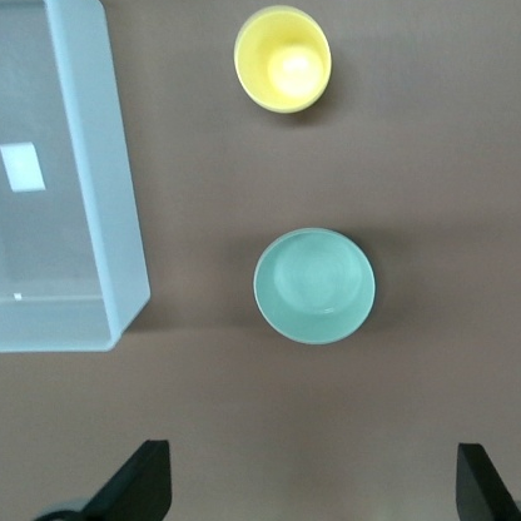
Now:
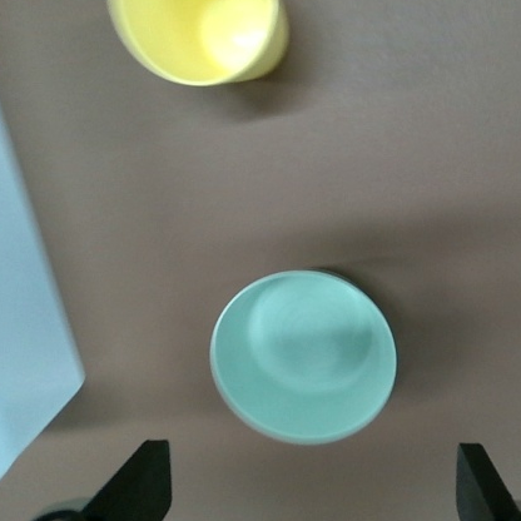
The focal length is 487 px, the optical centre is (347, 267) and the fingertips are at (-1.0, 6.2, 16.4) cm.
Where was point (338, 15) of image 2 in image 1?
[360, 70]
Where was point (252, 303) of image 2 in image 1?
[281, 249]
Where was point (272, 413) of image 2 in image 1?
[284, 324]
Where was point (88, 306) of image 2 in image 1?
[161, 242]
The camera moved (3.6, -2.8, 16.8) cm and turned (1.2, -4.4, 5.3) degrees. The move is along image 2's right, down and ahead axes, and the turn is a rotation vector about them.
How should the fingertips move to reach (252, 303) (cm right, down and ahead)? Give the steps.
Same point in image 1: (281, 249)
Lens distortion: small
Corrected for the turn = (281, 249) rotated by (-1.2, 4.4, -5.3) degrees = (318, 264)
Parallax in x = 318 - 252 = 66 px
Pixels from centre = 318 - 347 = -29 px
Depth = (focal length * move right - pixels from centre * move ahead) / parallax = (487 * 3.6 - (-29) * 16.8) / 66 = (1753.2 - (-487.2)) / 66 = 2240.4 / 66 = 33.9 cm
Right of the camera = (x - centre x) * depth / focal length = (252 - 347) * 33.9 / 487 = -6.6 cm
Down from the camera = (y - centre y) * depth / focal length = (303 - 267) * 33.9 / 487 = 2.5 cm
From the fingertips = (right, down, depth) - fingertips = (-6.6, 2.5, 33.9) - (-1.0, 6.2, 16.4) = (-5.6, -3.7, 17.5) cm
Between the fingers? no
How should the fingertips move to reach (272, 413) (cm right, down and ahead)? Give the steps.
Same point in image 1: (284, 324)
Lens distortion: small
Corrected for the turn = (284, 324) rotated by (-1.2, 4.4, -5.3) degrees = (328, 338)
Parallax in y = 338 - 413 = -75 px
Pixels from centre = 338 - 267 = 71 px
Depth = (focal length * move down - pixels from centre * move ahead) / parallax = (487 * (-2.8) - 71 * 16.8) / (-75) = (-1363.6 - 1192.8) / (-75) = -2556.4 / (-75) = 34.1 cm
Right of the camera = (x - centre x) * depth / focal length = (272 - 347) * 34.1 / 487 = -5.3 cm
Down from the camera = (y - centre y) * depth / focal length = (413 - 267) * 34.1 / 487 = 10.2 cm
From the fingertips = (right, down, depth) - fingertips = (-5.3, 10.2, 34.1) - (-1.0, 6.2, 16.4) = (-4.3, 4.0, 17.7) cm
Between the fingers? no
